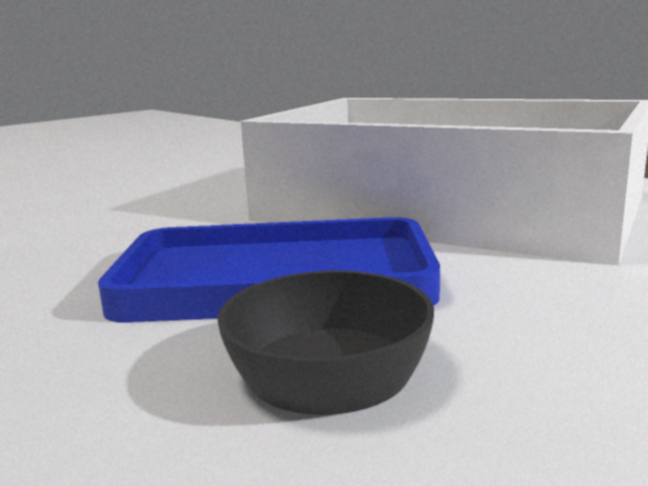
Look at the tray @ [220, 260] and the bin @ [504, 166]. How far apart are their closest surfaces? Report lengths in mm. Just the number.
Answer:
9
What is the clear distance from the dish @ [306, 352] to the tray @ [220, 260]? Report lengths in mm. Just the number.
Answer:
12
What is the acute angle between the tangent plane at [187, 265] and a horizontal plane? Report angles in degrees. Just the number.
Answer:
0
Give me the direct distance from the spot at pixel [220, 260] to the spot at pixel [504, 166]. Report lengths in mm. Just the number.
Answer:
176
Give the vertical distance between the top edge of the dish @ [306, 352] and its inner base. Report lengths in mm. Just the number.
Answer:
25
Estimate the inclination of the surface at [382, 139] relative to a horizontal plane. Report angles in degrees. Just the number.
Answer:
90
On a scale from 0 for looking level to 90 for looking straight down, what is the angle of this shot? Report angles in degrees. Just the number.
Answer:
18
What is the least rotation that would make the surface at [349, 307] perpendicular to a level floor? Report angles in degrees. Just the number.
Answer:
21
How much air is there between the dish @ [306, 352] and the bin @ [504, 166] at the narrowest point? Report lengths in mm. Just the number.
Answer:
127
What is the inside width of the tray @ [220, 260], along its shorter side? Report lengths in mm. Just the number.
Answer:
93
